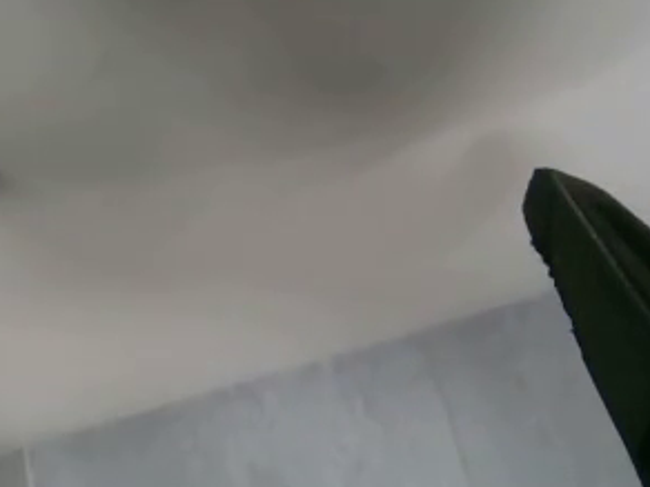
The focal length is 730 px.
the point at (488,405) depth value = 24.8 in
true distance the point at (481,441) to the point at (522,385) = 2.3 in
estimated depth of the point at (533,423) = 24.1 in
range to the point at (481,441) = 24.8 in
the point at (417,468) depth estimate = 25.7 in
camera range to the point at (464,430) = 25.1 in
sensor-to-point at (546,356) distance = 24.1 in
